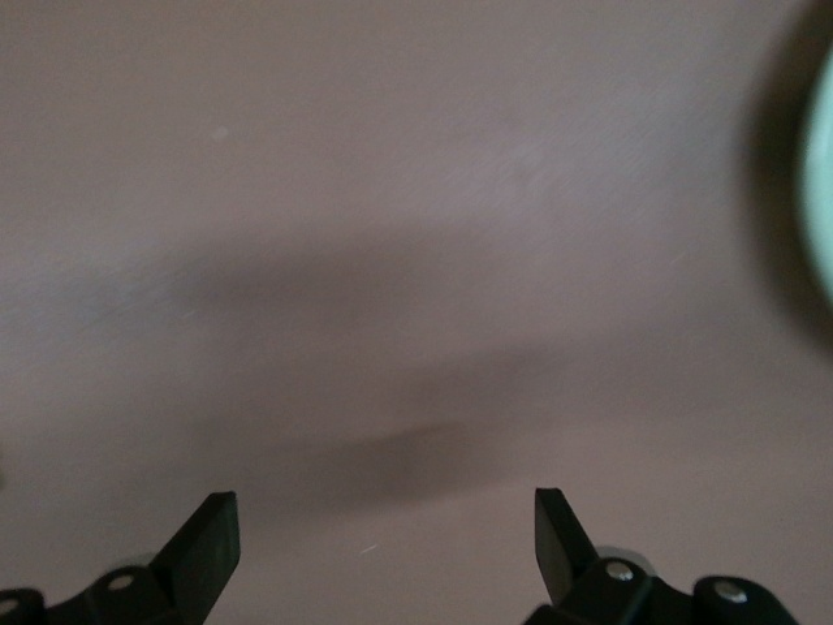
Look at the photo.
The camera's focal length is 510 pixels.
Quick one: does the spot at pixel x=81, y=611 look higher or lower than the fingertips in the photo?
The spot at pixel x=81, y=611 is lower in the photo.
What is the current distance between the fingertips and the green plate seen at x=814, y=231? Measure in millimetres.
The fingertips are 185 millimetres from the green plate seen at x=814, y=231.
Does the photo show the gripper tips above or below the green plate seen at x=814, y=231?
The gripper tips appear below the green plate seen at x=814, y=231 in the photo.
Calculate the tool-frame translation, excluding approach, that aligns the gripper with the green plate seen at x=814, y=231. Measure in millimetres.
To line the gripper up with the green plate seen at x=814, y=231 in its own frame, it should move 160 millimetres right and 88 millimetres up.
